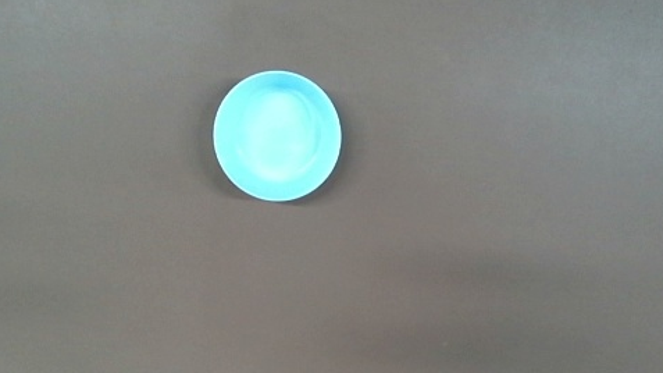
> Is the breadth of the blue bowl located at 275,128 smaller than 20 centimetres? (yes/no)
yes
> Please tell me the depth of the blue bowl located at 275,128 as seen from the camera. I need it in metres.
Looks like 0.546 metres.
